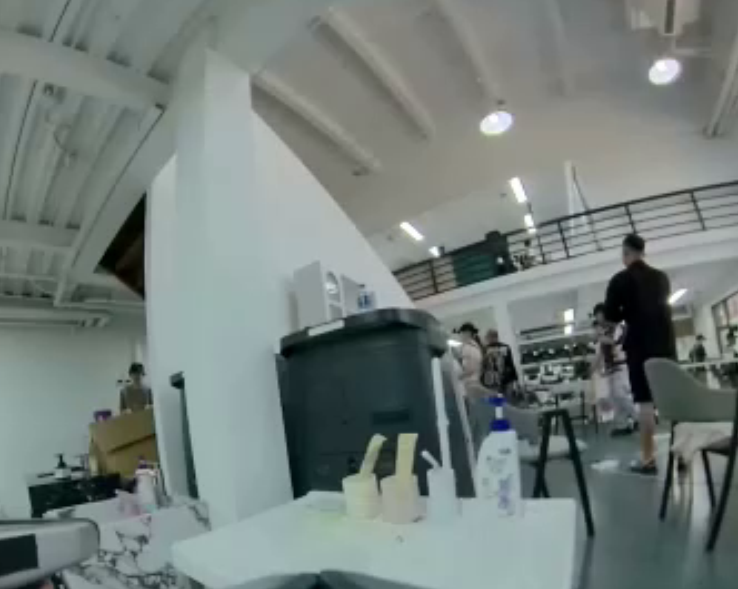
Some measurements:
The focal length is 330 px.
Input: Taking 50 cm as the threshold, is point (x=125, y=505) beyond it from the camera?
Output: Yes.
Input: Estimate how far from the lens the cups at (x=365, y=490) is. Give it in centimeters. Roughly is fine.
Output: 67 cm.
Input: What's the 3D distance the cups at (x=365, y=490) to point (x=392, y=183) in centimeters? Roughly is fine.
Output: 669 cm.
